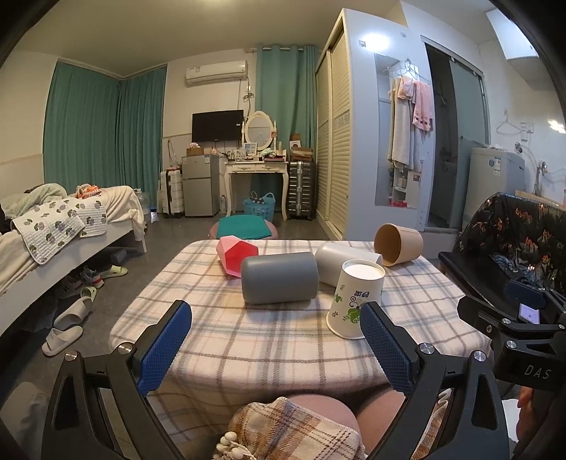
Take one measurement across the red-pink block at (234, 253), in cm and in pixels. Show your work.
Real size ≈ 6.2 cm
Endpoints: (226, 272), (242, 239)
Size in the image = √((242 - 226)² + (272 - 239)²) = 37 px
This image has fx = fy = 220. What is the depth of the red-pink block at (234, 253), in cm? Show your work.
Depth = focal length · real size / size in the image = 220 · 6.2 / 37 = 36.9 cm
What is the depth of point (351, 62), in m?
1.049
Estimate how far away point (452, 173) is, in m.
1.776
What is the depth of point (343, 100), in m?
1.414
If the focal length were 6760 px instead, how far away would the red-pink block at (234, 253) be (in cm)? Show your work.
Depth = focal length · real size / size in the image = 6760 · 6.2 / 37 = 1132.8 cm
